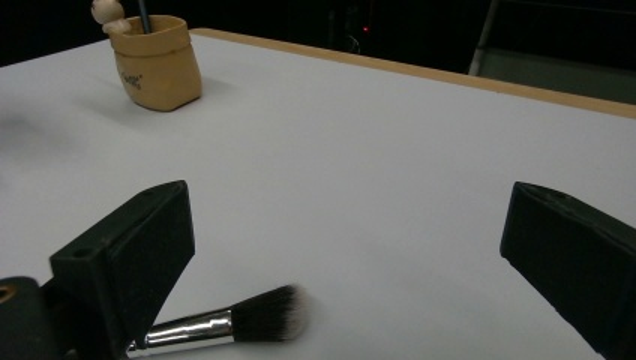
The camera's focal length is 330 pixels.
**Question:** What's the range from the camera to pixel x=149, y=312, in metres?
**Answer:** 0.070 meters

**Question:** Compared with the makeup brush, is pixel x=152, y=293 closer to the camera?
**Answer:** yes

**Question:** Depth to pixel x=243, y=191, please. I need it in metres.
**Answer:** 0.235 meters

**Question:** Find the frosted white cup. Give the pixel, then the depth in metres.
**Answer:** no frosted white cup in view

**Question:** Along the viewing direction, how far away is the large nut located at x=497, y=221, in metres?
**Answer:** not found

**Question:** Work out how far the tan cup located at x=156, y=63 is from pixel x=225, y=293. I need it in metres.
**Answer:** 0.242 meters

